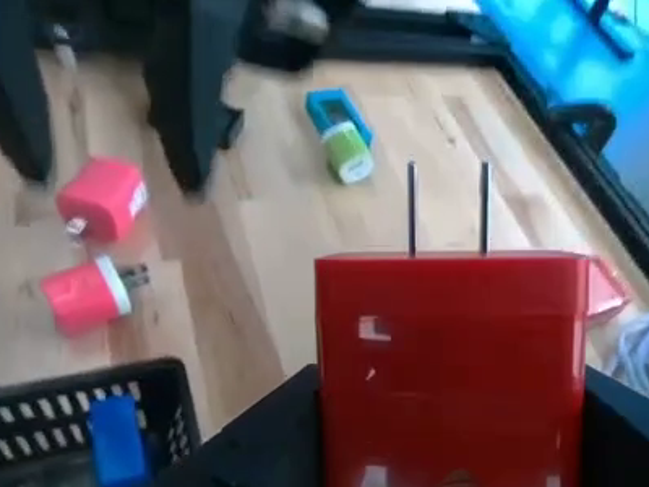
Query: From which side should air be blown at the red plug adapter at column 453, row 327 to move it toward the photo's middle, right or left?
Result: right
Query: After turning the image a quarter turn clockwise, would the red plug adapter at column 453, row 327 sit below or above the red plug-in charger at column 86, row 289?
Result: below
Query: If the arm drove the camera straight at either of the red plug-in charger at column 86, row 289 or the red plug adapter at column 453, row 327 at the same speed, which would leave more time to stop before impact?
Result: the red plug-in charger
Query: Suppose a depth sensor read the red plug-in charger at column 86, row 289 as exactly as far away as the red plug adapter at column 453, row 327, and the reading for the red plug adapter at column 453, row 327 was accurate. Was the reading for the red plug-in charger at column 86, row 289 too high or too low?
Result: too low
